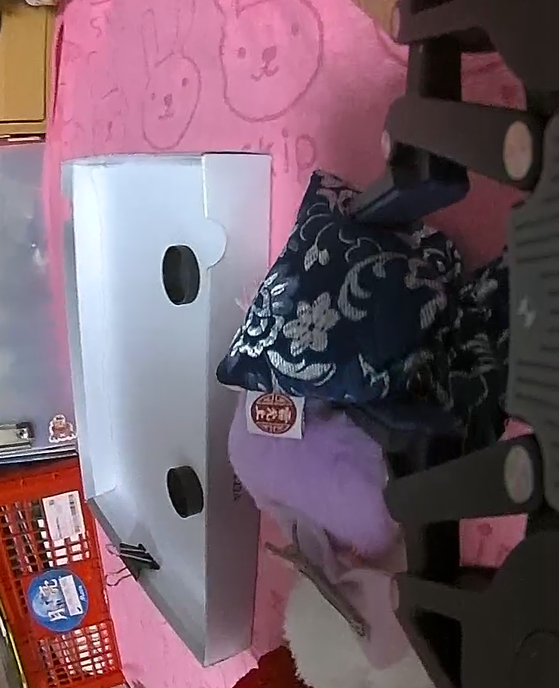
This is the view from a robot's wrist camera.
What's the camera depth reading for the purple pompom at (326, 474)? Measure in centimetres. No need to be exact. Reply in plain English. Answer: Its depth is about 16 centimetres.
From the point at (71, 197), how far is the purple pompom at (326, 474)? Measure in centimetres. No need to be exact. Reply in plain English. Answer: Looks like 33 centimetres.
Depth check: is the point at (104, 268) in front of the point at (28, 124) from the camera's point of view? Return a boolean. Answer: true
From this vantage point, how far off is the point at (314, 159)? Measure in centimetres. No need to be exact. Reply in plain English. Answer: I'd estimate 21 centimetres.
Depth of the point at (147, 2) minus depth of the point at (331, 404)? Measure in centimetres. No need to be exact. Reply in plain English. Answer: Around 15 centimetres, I think.
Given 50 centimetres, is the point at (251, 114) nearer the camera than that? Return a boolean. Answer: true
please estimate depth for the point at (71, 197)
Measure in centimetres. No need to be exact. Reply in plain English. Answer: About 40 centimetres from the camera.
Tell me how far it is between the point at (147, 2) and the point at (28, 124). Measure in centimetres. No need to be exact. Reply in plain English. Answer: About 27 centimetres.
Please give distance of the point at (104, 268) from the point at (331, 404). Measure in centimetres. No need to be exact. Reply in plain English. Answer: Around 31 centimetres, point to point.
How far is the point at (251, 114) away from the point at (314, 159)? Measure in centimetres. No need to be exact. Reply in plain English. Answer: About 5 centimetres.
